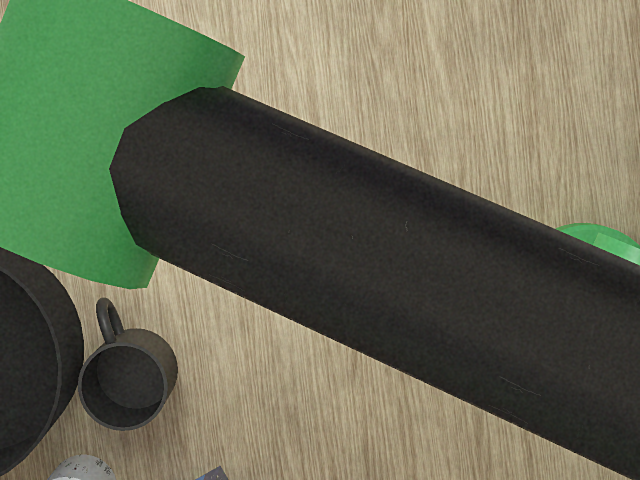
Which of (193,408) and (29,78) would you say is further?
(193,408)

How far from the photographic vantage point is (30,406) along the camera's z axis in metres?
1.15

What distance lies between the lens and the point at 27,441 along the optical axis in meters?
1.13

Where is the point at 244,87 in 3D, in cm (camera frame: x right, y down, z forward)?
(-6.7, -13.5, 112.8)

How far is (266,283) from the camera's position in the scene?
1.550 ft

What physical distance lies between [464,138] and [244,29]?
0.22 m

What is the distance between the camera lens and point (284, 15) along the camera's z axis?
44.20 inches

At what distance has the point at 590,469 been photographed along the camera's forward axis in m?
1.16

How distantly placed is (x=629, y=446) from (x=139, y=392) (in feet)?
2.48

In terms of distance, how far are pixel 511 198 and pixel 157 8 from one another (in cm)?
35.5

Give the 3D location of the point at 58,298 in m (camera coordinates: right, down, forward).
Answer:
(-0.225, 0.050, 1.096)

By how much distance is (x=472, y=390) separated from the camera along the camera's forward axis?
461mm

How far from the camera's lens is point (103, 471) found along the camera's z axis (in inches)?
44.30

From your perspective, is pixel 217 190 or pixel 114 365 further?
pixel 114 365

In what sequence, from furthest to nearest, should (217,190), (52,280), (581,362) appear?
(52,280) > (217,190) > (581,362)

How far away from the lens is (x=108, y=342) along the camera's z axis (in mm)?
1076

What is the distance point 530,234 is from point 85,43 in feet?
0.58
